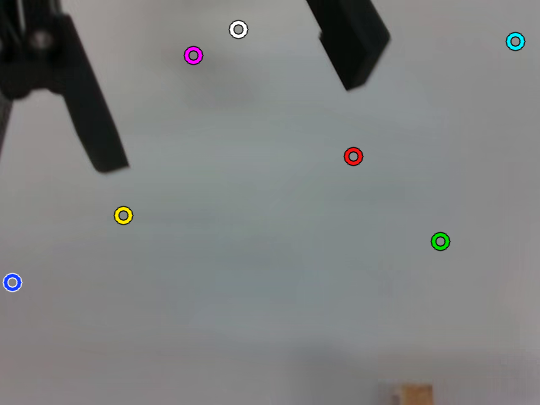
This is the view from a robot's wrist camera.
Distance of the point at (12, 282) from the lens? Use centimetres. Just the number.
21.5

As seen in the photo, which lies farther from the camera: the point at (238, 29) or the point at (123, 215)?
point at (238, 29)

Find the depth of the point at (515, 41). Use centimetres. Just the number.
25.8

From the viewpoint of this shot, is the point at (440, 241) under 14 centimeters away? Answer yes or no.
no

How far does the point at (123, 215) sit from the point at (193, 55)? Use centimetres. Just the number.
8.9

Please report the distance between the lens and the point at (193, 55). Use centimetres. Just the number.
25.6

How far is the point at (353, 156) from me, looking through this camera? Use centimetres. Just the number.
23.6

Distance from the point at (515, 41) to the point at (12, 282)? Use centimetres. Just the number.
25.9

